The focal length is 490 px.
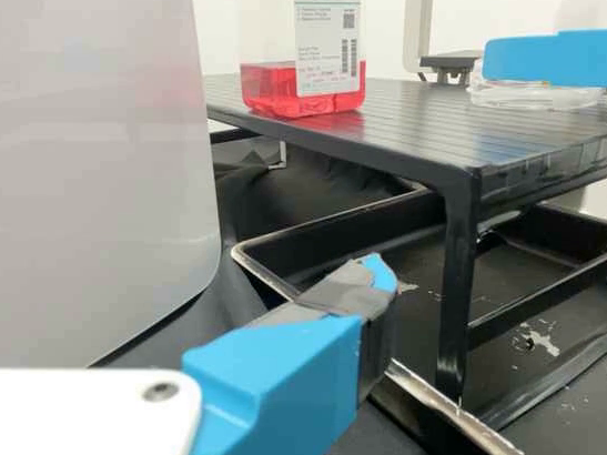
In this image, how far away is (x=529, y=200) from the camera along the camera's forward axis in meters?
0.228

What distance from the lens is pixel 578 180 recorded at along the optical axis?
0.816 feet

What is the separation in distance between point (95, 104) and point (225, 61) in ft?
2.257

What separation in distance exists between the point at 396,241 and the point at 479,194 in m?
0.303

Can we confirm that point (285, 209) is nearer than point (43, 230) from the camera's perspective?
No

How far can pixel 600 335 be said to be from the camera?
0.351 metres

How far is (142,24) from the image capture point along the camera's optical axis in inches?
12.38

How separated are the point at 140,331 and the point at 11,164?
15.0 centimetres

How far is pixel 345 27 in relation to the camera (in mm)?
334

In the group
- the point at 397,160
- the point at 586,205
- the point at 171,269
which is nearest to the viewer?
the point at 397,160

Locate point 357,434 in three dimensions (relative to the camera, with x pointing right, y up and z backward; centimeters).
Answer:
(3.0, -11.3, -27.6)

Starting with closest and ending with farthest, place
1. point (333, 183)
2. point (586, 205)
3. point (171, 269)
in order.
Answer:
point (171, 269)
point (586, 205)
point (333, 183)

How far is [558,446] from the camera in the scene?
0.883 ft

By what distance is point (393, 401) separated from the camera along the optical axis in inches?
10.67

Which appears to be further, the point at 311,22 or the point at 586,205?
the point at 586,205

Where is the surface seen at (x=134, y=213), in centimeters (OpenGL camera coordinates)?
(-11.4, 1.0, -33.9)

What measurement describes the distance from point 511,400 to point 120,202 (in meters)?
0.271

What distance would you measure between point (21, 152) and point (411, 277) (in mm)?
312

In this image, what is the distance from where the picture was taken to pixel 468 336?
0.794 ft

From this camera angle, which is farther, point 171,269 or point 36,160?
point 171,269

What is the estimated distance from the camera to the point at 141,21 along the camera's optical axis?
1.027ft

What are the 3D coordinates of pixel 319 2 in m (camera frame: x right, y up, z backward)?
(0.010, 0.145, -0.318)

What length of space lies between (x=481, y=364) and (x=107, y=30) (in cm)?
31.3
